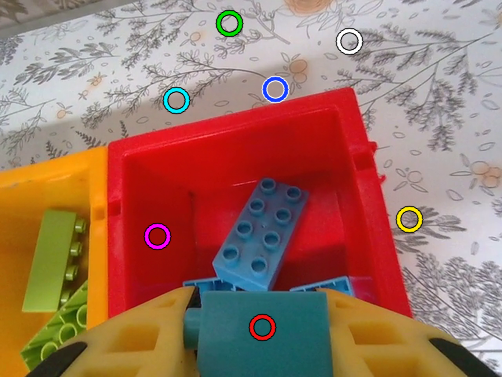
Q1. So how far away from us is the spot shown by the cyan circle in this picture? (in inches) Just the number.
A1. 9.6

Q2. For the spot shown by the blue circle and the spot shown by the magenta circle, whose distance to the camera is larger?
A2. spot shown by the blue circle

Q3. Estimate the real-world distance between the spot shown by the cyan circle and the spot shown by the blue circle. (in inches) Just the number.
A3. 3.1

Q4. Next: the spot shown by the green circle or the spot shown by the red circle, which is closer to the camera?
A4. spot shown by the red circle

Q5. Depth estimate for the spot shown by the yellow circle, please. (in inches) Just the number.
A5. 7.3

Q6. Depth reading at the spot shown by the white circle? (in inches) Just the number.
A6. 8.7

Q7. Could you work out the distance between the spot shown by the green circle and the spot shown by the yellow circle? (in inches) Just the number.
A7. 8.0

